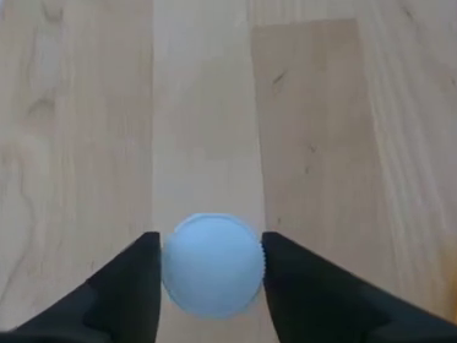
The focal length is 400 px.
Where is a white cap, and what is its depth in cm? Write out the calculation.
Pixel: (212, 263)
Endpoints: (213, 213), (213, 317)
Apparent span = 317 - 213 = 104 px
Real span ≈ 2.6 cm
Depth = focal length · real span / apparent span = 400 · 2.6 / 104 = 10.0 cm
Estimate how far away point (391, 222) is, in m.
0.153
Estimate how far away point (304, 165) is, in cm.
16.4
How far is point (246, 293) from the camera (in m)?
0.097
